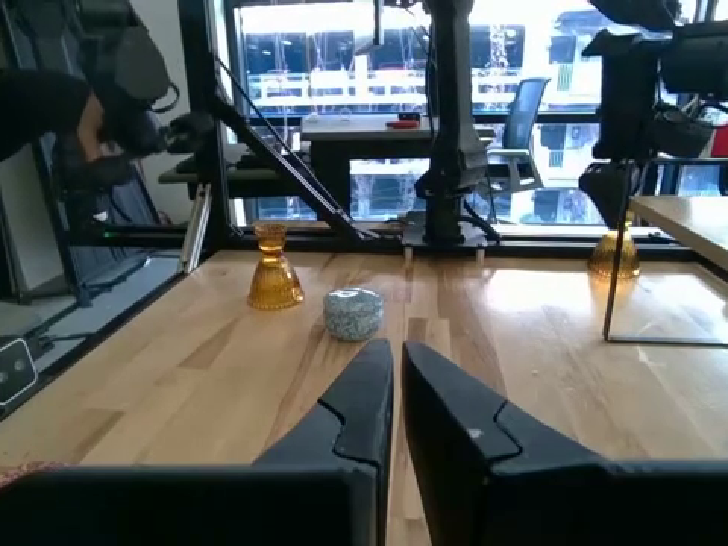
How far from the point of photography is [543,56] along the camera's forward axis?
335.3cm

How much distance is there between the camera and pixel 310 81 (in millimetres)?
3381

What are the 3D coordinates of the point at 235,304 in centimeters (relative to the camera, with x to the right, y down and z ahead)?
(-15.6, 3.8, 59.6)

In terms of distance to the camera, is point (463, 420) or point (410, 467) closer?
point (463, 420)

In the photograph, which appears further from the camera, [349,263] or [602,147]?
[349,263]

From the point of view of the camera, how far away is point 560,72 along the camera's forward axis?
336.0 cm

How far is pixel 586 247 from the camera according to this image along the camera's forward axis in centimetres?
73.2

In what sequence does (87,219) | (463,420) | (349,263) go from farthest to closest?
(87,219) > (349,263) > (463,420)

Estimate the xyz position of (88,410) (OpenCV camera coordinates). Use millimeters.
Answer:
(-226, 113, 396)

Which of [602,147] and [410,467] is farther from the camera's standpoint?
[602,147]

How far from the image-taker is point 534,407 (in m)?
0.398

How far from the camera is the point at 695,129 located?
51.2cm

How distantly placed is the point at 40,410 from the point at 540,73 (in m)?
3.657

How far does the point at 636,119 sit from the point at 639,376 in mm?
281

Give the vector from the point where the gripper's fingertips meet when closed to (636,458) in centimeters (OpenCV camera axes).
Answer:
(18.0, 11.0, 23.2)

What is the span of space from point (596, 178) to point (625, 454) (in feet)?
1.048

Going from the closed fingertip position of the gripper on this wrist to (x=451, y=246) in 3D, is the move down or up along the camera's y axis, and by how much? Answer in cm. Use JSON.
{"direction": "up", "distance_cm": 5.9}

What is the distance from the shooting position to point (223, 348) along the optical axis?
19.43 inches

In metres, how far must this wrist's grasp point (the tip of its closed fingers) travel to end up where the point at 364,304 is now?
0.392

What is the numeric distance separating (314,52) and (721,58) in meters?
3.198

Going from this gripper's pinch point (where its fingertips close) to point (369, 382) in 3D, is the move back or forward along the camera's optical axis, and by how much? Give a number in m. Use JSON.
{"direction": "back", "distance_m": 0.028}

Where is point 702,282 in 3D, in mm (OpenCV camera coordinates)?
(442, 13, 641)

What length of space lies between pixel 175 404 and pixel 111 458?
0.231 ft

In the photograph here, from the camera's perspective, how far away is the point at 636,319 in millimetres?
544

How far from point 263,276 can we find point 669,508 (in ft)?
1.874

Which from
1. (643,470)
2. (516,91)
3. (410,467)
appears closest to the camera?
(643,470)

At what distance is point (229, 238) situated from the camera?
0.801m
